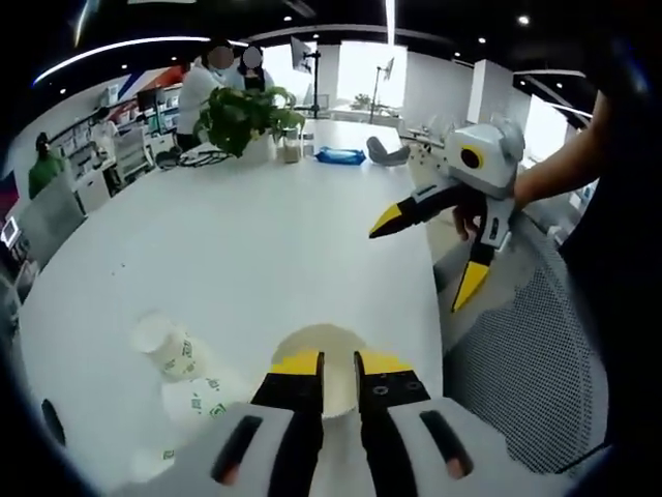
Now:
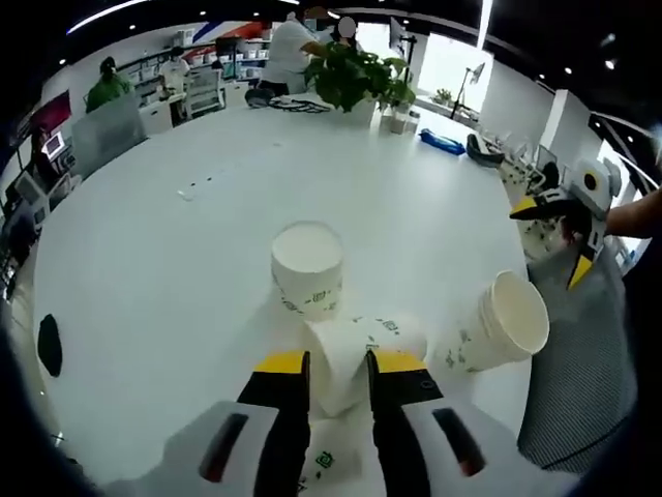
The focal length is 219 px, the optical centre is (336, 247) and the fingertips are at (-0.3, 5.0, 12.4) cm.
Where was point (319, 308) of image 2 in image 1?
[178, 372]
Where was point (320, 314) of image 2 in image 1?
[181, 375]
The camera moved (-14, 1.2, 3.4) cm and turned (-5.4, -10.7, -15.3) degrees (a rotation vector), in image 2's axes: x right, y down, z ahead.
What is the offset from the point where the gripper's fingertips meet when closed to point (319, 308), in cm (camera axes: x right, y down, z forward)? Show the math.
Same point in image 1: (178, 372)
Lens distortion: too large to triangulate
Depth ≈ 16.8 cm
Right of the camera ≈ -1.4 cm
Down from the camera ≈ 4.8 cm
Offset = (right, down, depth) − fingertips = (-1.4, 4.8, 16.8) − (-0.3, 5.0, 12.4) = (-1.1, -0.2, 4.4) cm
Between the fingers? no
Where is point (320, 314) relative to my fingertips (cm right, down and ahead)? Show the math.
Same point in image 1: (181, 375)
Lens distortion: too large to triangulate
Depth ≈ 17.5 cm
Right of the camera ≈ -1.4 cm
Down from the camera ≈ 5.5 cm
Offset = (right, down, depth) − fingertips = (-1.4, 5.5, 17.5) − (-0.3, 5.0, 12.4) = (-1.1, 0.5, 5.1) cm
Between the fingers? no
